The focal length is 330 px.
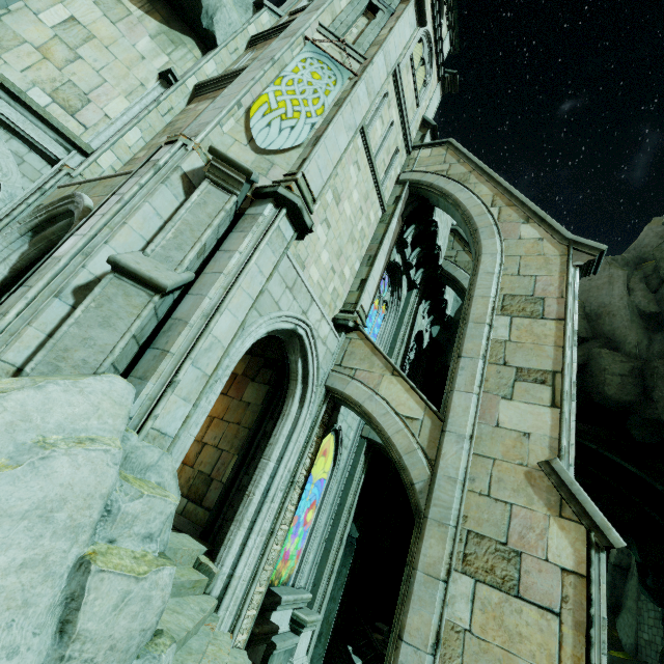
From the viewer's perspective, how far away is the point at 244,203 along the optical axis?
671 cm

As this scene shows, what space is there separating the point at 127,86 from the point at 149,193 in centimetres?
688

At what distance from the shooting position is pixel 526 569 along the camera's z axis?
527cm

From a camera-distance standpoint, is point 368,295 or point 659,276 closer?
point 368,295

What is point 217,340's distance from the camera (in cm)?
509

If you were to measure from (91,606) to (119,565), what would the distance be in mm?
320

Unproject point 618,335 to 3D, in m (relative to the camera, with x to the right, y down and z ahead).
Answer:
(13.66, 0.17, 15.80)

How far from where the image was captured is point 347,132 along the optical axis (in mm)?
7969

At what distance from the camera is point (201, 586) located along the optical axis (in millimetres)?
6043

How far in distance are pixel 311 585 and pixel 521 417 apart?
26.2 ft

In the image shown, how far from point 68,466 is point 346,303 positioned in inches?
304

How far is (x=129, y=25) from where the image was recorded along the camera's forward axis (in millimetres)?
9672

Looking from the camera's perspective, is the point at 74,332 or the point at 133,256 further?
the point at 133,256

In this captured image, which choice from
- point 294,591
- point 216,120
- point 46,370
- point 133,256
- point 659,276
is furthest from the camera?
point 659,276

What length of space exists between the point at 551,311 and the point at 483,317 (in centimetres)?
141

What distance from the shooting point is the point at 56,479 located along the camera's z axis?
115 inches

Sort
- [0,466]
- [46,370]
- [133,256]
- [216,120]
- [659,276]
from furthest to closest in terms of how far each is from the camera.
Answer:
1. [659,276]
2. [216,120]
3. [133,256]
4. [46,370]
5. [0,466]

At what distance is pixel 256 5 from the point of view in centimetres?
1246

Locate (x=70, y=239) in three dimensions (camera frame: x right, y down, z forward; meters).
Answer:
(-3.94, -1.40, 4.99)

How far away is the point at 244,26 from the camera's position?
1173 cm

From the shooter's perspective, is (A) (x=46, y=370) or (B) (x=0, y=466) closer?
(B) (x=0, y=466)

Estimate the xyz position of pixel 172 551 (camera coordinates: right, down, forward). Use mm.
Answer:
(-2871, 3955, 5984)

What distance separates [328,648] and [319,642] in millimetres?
626
